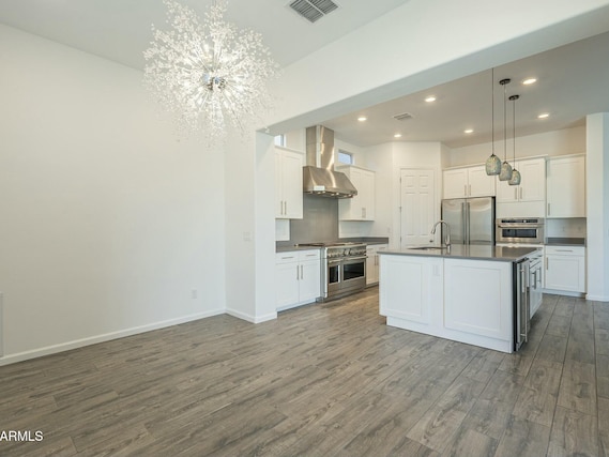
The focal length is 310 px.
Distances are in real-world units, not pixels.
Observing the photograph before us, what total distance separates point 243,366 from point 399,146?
225 inches

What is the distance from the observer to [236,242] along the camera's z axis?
14.4 ft

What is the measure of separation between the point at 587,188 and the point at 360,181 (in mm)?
3924

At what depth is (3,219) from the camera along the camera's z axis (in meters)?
2.93

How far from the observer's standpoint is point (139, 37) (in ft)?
10.3

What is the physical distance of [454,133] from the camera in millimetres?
6169

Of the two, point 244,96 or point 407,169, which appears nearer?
point 244,96

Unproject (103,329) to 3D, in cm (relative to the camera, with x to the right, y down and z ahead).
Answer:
(-226, 113, 349)

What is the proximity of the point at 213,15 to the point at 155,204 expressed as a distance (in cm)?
250

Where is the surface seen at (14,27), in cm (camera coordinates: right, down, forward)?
(-276, -192, 297)

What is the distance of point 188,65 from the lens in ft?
7.26

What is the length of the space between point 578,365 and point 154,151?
16.4 feet

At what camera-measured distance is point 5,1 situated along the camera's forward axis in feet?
8.65

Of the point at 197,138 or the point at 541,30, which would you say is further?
the point at 197,138

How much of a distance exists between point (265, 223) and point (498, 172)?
301 centimetres

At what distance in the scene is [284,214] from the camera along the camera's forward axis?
500 centimetres

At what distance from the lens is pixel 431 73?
8.29ft

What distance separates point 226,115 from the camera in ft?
8.77

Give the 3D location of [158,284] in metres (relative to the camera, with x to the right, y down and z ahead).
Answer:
(-1.85, 0.71, 3.94)

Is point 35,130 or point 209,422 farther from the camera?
point 35,130

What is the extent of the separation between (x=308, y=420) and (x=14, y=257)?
3.12 metres

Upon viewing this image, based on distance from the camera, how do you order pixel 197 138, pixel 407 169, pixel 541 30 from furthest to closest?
pixel 407 169
pixel 197 138
pixel 541 30

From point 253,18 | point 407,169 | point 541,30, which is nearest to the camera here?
point 541,30
